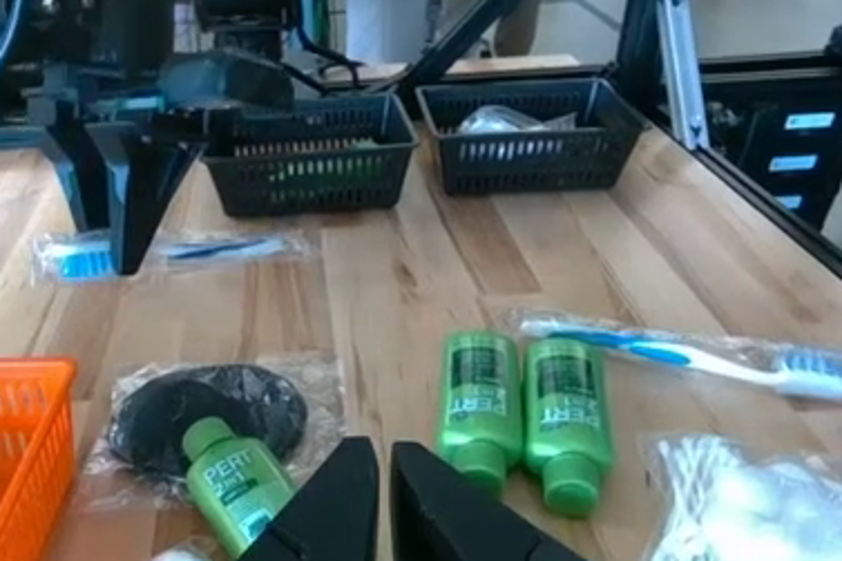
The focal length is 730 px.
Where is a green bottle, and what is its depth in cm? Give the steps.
Location: (566, 398)
Edge pixels: (528, 428), (610, 428)
Size in pixels = 610 - 528 = 82 px
Real size ≈ 3.6 cm
Distance from the camera = focal length · real size / size in pixels = 730 · 3.6 / 82 = 32.0 cm
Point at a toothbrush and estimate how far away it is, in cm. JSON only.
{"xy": [805, 374], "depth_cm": 35.5}
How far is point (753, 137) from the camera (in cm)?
70.0
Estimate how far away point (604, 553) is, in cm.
29.3
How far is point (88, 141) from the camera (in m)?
0.361
